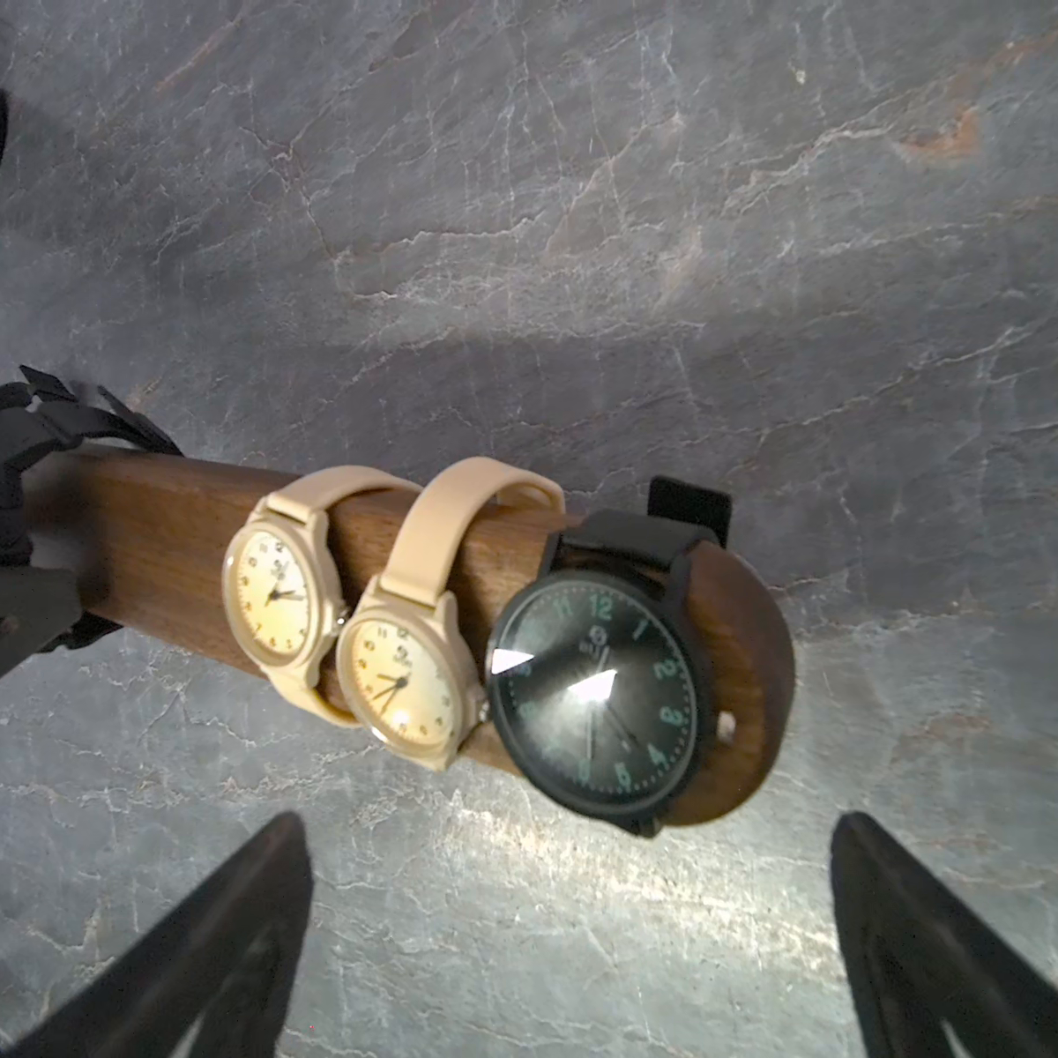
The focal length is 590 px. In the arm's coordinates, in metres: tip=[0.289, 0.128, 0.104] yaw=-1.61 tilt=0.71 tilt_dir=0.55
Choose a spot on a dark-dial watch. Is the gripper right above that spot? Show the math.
Dark-dial watch: at (599, 681)
Where the gripper would land: (586, 835)
Error right in the picture ≈ 0.004 m
Error up in the picture ≈ 0.025 m
Picture right, in the arm's axes = (cos(yaw), sin(yaw)) = (cos(-1.61), sin(-1.61)) = (-0.039, -0.999)
Picture up, in the arm's axes = (-sin(yaw), cos(yaw)) = (0.999, -0.039)
Move = error right · picture right + error up · picture up = 0.004 · (-0.039, -0.999) + 0.025 · (0.999, -0.039) = (0.025, -0.005) m
New position = tip + move = (0.289, 0.128) + (0.025, -0.005) = (0.314, 0.123) m
Distance to move = √(0.025² + (-0.005)²) = 0.025 m
Lined up (within 0.02 m)? 0.025 ≥ 0.02, so no
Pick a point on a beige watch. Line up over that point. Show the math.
Beige watch: at (281, 589)
Where the gripper would land: (586, 835)
Error right in the picture ≈ -0.072 m
Error up in the picture ≈ 0.038 m
Picture right, in the arm's axes = (cos(yaw), sin(yaw)) = (cos(-1.61), sin(-1.61)) = (-0.039, -0.999)
Picture up, in the arm's axes = (-sin(yaw), cos(yaw)) = (0.999, -0.039)
Move = error right · picture right + error up · picture up = -0.072 · (-0.039, -0.999) + 0.038 · (0.999, -0.039) = (0.041, 0.070) m
New position = tip + move = (0.289, 0.128) + (0.041, 0.070) = (0.330, 0.198) m
Distance to move = √(0.041² + 0.070²) = 0.081 m
Lined up to begin with (within 0.02 m)? 0.081 ≥ 0.02, so no
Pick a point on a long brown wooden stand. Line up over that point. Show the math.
Long brown wooden stand: at (134, 519)
Where the gripper would land: (586, 835)
Error right in the picture ≈ -0.138 m
Error up in the picture ≈ 0.056 m
Picture right, in the arm's axes = (cos(yaw), sin(yaw)) = (cos(-1.61), sin(-1.61)) = (-0.039, -0.999)
Picture up, in the arm's axes = (-sin(yaw), cos(yaw)) = (0.999, -0.039)
Move = error right · picture right + error up · picture up = -0.138 · (-0.039, -0.999) + 0.056 · (0.999, -0.039) = (0.061, 0.136) m
New position = tip + move = (0.289, 0.128) + (0.061, 0.136) = (0.350, 0.264) m
Distance to move = √(0.061² + 0.136²) = 0.149 m
Lined up to begin with (within 0.02 m)? 0.149 ≥ 0.02, so no
